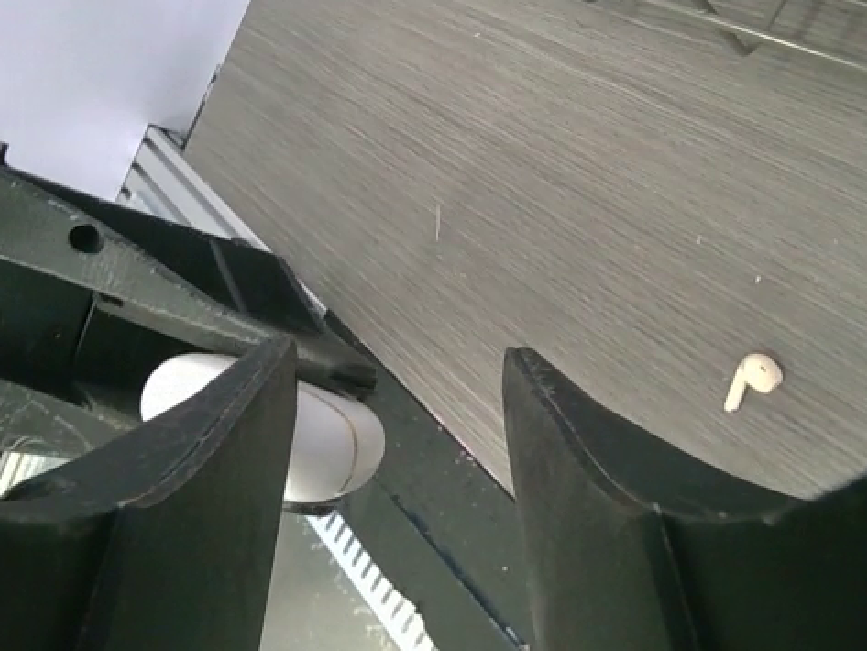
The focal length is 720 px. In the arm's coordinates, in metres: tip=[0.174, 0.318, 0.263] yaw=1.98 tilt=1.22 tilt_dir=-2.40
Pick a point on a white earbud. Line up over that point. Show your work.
White earbud: pixel (759, 375)
Spot straight below the gripper: (754, 401)
Gap right in the image ≈ 0.007 m
Gap up in the image ≈ 0.011 m
Image right, in the arm's axes = (cos(yaw), sin(yaw)) = (cos(1.98), sin(1.98)) = (-0.398, 0.917)
Image up, in the arm's axes = (-sin(yaw), cos(yaw)) = (-0.917, -0.398)
Move = gap right × image right + gap up × image up = 0.007 × (-0.398, 0.917) + 0.011 × (-0.917, -0.398) = (-0.013, 0.002) m
Target = tip + move = (0.174, 0.318) + (-0.013, 0.002) = (0.161, 0.320) m
Length of the move = √((-0.013)² + 0.002²) = 0.013 m
Already lined up (within 0.02 m)? 0.013 < 0.02, so yes
